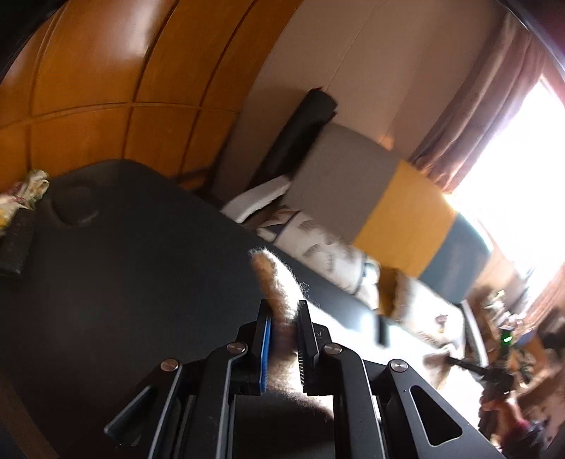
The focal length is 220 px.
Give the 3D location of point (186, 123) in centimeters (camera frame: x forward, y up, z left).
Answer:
(76.7, 53.6, 41.2)

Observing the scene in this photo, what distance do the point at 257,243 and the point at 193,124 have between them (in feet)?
2.355

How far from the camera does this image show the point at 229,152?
1228 millimetres

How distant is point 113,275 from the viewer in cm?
26.0

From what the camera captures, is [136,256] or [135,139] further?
[135,139]

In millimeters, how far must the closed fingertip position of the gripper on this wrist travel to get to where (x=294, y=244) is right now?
600

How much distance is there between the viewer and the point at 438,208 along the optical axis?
2.688 ft

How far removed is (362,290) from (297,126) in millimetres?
790

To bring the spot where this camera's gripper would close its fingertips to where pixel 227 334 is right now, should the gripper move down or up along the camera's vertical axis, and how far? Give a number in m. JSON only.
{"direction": "down", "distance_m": 0.092}

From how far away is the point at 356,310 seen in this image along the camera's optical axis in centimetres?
45.7

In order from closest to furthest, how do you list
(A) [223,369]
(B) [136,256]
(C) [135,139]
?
(A) [223,369] → (B) [136,256] → (C) [135,139]

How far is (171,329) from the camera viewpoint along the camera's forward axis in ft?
0.831

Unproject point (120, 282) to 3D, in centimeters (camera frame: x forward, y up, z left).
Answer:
(26.0, -5.4, 24.5)

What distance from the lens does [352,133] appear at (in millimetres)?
881

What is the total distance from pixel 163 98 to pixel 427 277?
1.382 metres

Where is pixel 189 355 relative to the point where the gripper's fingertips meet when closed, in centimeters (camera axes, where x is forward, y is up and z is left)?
(10.7, -10.6, 11.9)

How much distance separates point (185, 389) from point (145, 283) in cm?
28.4

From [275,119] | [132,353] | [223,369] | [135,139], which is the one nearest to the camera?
[223,369]

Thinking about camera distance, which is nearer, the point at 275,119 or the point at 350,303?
the point at 350,303

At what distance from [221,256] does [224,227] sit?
99mm

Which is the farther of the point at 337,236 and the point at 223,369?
the point at 337,236

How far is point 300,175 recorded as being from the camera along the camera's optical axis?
0.939 m

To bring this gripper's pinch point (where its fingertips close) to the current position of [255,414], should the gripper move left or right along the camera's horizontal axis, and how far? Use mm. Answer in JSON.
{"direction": "left", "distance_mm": 33}

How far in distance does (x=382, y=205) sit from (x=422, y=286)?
424mm

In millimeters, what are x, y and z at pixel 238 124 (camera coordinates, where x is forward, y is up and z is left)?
(1138, 738, 258)

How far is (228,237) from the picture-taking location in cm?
46.6

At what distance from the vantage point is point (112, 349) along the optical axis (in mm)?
185
